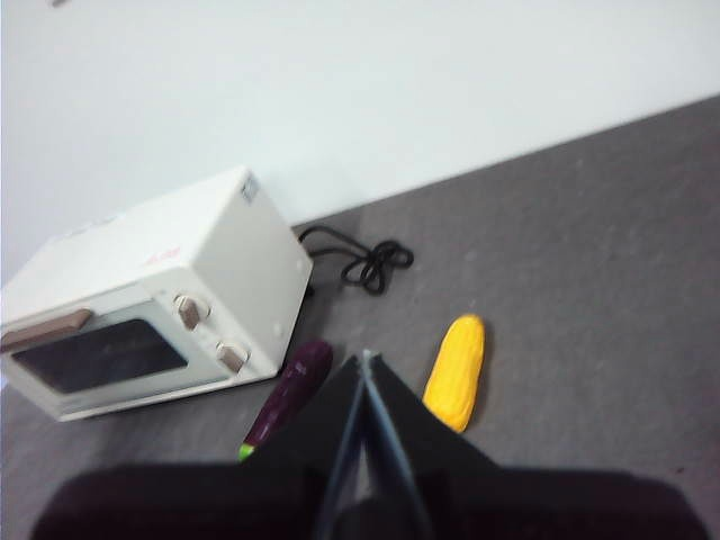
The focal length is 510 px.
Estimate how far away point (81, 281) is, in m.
0.549
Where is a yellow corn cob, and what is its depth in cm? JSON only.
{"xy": [451, 388], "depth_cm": 45.0}
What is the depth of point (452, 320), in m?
0.570
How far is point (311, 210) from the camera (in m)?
0.906
